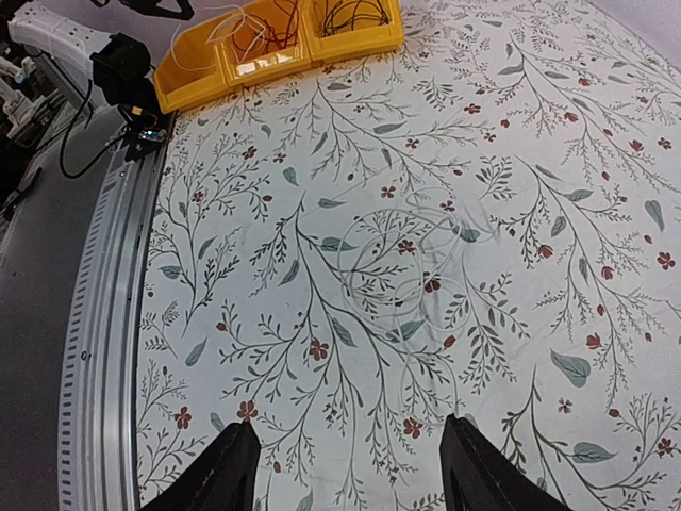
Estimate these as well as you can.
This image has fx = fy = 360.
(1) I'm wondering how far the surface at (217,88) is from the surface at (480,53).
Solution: About 35.2 cm
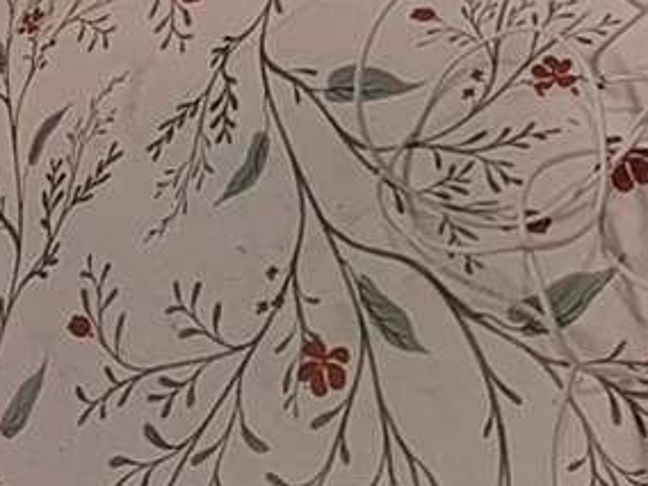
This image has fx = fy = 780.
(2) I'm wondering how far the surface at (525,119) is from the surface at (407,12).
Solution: About 6.0 cm
